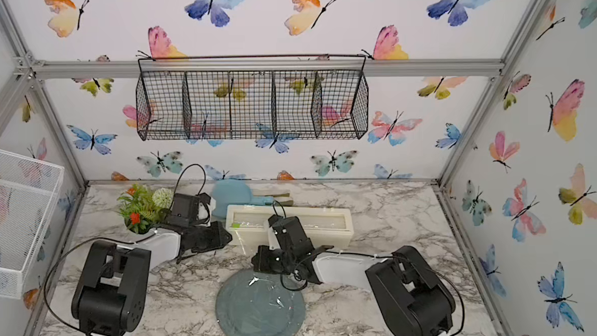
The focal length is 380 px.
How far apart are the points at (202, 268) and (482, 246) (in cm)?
80.0
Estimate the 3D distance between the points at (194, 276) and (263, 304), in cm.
20.6
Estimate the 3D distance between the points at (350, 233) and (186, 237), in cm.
44.6
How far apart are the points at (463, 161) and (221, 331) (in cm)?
89.4
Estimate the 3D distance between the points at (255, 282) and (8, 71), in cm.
78.9
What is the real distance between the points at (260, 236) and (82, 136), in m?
0.62
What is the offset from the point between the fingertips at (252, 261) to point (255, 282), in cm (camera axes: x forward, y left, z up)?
-5.3, -0.8, -4.8
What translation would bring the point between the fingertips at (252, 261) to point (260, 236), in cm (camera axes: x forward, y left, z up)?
-0.9, -2.3, 6.8
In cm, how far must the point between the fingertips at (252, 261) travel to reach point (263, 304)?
13.3
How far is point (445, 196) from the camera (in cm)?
126.4
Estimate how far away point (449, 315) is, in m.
0.58
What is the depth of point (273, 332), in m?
0.90
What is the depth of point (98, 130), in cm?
111.9
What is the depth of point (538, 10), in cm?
83.6
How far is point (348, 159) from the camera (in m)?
1.21
